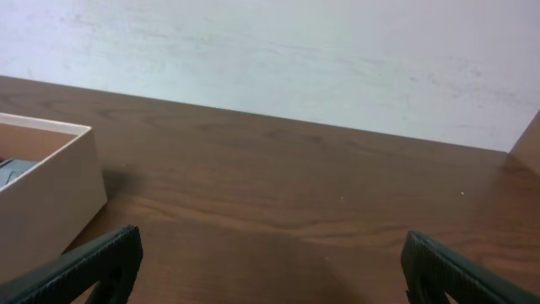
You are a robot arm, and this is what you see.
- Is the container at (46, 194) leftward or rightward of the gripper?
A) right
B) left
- B
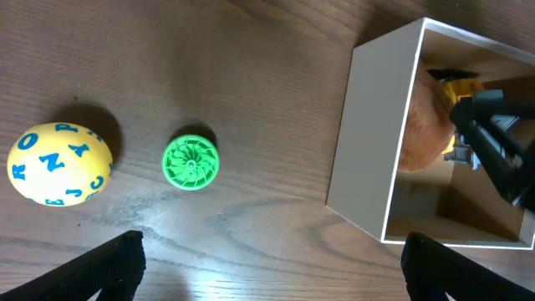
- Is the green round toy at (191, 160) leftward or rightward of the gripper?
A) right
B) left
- B
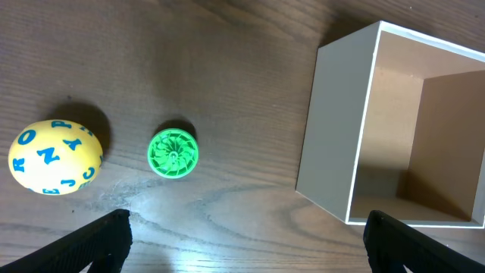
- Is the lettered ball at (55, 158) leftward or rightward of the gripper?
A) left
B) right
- A
